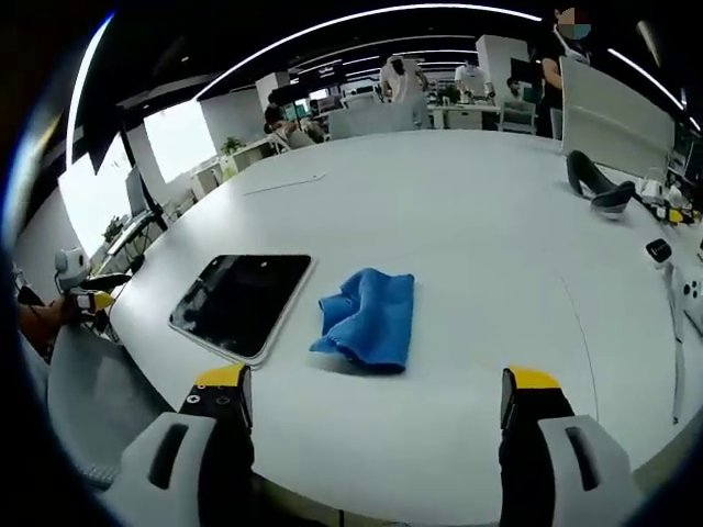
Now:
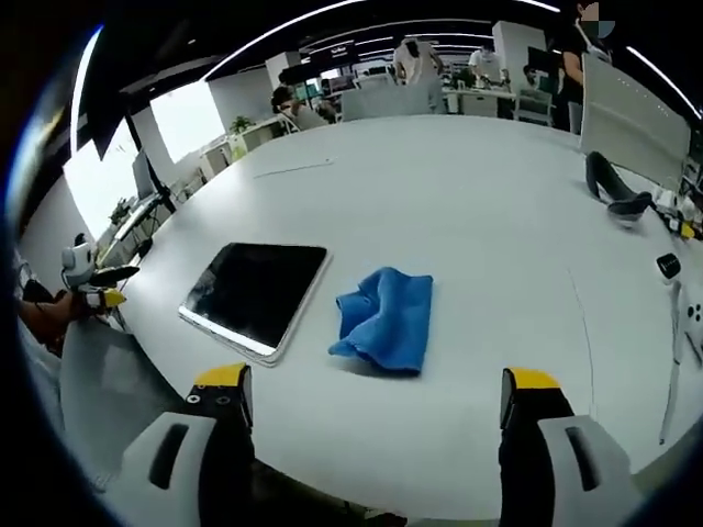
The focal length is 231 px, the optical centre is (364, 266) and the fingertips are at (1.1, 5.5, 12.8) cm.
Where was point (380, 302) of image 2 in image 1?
[360, 301]
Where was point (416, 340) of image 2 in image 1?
[399, 337]
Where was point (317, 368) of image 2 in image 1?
[300, 368]
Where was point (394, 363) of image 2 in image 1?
[376, 358]
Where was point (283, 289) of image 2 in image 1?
[268, 295]
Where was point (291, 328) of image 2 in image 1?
[275, 332]
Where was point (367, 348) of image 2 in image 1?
[347, 342]
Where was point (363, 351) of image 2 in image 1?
[342, 345]
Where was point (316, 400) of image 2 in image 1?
[299, 400]
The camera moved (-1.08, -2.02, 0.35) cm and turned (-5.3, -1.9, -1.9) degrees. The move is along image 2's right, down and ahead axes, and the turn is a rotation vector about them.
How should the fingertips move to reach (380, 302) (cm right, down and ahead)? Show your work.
In image 1: (360, 301)
Lens distortion: small
With the camera's turn undone = (360, 301) rotated by (5.3, 1.9, 1.9) degrees = (367, 279)
Parallax in y = 279 - 302 = -23 px
Pixels from centre = 279 - 266 = 13 px
Depth = (focal length * move down - pixels from centre * move ahead) / parallax = (231 * (-2.02) - 13 * 0.35) / (-23) = (-466.62 - 4.55) / (-23) = -471.17 / (-23) = 20.5 cm
Right of the camera = (x - centre x) * depth / focal length = (380 - 364) * 20.5 / 231 = 1.4 cm
Down from the camera = (y - centre y) * depth / focal length = (302 - 266) * 20.5 / 231 = 3.2 cm
Offset = (right, down, depth) - fingertips = (1.4, 3.2, 20.5) - (1.1, 5.5, 12.8) = (0.3, -2.3, 7.7) cm
Would the fingertips close on that exact spot? no
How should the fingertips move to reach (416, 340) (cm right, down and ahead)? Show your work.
In image 1: (399, 337)
Lens distortion: too large to triangulate
Depth ~ 18.3 cm
Right of the camera ~ 4.3 cm
Down from the camera ~ 6.2 cm
Offset = (right, down, depth) - fingertips = (4.3, 6.2, 18.3) - (1.1, 5.5, 12.8) = (3.2, 0.7, 5.5) cm
Would the fingertips close on that exact spot? no
